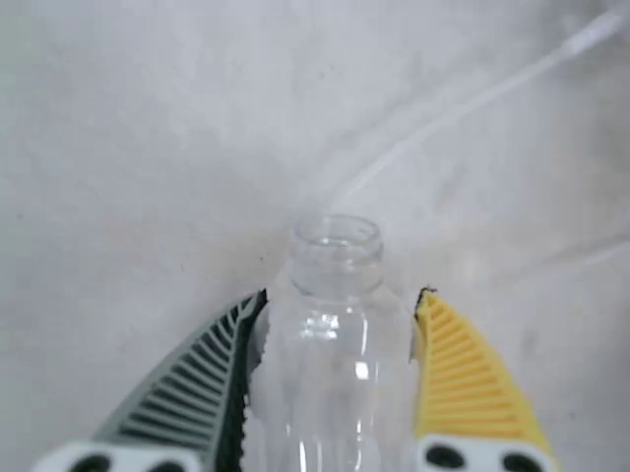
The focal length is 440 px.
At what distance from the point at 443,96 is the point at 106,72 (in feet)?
0.320

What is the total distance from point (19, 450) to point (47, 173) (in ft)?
0.333

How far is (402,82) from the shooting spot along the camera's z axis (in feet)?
0.415

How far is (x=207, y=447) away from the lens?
7.6 cm

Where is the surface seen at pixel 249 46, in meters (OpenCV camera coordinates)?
(-0.019, -0.054, 0.127)

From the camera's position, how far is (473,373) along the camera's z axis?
0.096 metres

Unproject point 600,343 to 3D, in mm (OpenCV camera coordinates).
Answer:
(89, 34, 140)

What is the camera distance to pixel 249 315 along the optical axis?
114 millimetres

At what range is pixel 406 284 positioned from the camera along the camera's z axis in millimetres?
139

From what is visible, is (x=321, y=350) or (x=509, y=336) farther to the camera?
(x=509, y=336)

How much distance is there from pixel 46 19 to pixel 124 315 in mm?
91

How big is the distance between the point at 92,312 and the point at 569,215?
152mm

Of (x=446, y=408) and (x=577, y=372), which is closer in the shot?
(x=446, y=408)

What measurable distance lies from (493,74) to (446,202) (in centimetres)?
3.8

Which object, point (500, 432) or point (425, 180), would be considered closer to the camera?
point (500, 432)

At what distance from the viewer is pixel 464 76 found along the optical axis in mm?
125

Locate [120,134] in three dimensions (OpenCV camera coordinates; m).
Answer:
(-0.059, -0.031, 0.133)

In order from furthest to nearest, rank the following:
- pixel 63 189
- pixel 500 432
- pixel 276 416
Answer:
pixel 63 189 > pixel 276 416 > pixel 500 432

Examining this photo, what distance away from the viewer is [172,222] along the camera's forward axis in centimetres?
13.8

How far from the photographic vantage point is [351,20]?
12.4cm

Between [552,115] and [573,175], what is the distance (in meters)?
0.019

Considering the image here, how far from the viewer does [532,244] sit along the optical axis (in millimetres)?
134

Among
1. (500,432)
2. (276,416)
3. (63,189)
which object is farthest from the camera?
(63,189)
